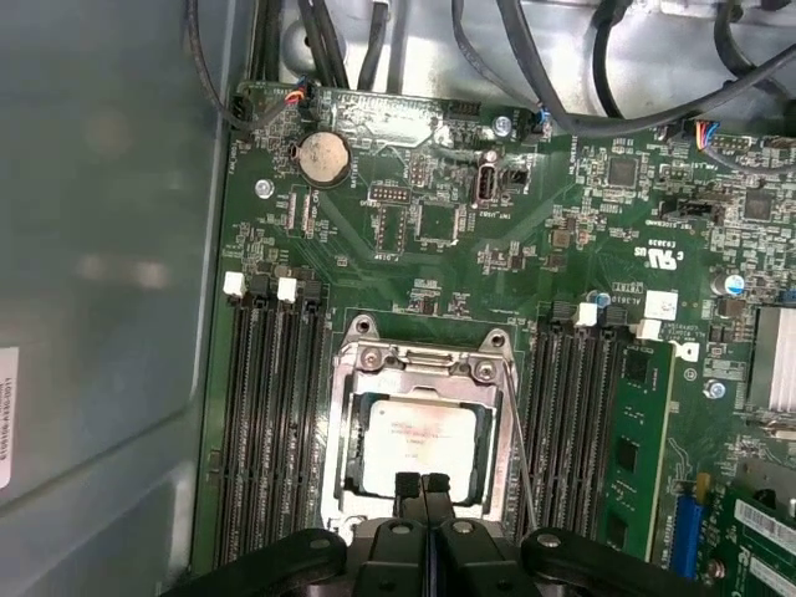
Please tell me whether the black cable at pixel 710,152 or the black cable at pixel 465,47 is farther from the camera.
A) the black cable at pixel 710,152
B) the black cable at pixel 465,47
B)
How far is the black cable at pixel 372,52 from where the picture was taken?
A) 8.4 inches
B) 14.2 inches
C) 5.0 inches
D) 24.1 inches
A)
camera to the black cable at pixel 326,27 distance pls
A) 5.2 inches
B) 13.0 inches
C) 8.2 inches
C)
